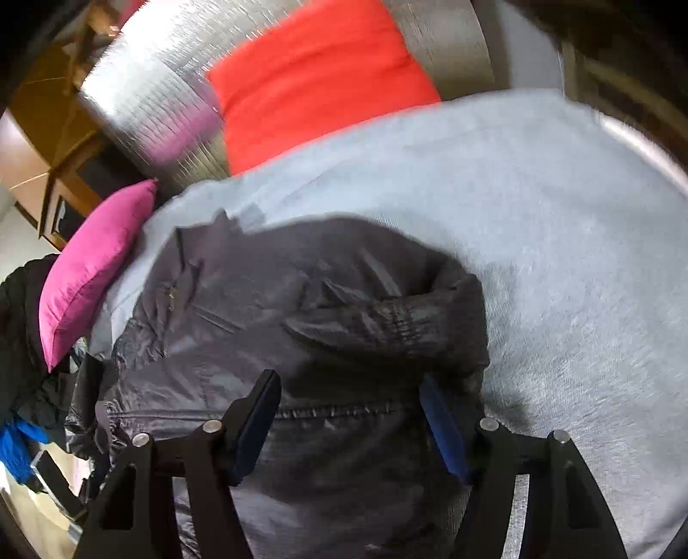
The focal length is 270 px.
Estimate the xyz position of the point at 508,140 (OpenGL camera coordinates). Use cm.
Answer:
(13.8, 13.8, -16.6)

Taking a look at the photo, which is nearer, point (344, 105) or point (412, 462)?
point (412, 462)

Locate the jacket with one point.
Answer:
[257, 323]

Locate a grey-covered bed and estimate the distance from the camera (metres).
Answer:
(537, 214), 0.125 metres

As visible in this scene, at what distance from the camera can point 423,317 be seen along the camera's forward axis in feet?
0.363

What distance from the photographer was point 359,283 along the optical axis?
0.437 ft

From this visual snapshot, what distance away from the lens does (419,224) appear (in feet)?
0.521

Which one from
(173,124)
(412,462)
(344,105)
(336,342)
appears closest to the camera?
(412,462)

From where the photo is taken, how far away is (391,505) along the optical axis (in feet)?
0.286

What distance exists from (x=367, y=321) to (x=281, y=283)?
6.2 cm

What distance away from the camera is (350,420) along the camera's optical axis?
10.7 cm

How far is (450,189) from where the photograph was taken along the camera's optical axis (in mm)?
163

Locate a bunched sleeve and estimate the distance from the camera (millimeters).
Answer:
[409, 318], 113 millimeters

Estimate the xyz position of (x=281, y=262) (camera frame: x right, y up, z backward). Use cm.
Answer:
(-4.2, 2.4, -16.4)

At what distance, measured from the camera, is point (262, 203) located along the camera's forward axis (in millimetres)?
269

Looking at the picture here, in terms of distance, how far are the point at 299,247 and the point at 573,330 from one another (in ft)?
0.527

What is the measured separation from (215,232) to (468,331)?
0.263m

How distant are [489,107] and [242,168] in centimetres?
37.3

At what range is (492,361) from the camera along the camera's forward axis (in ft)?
0.335
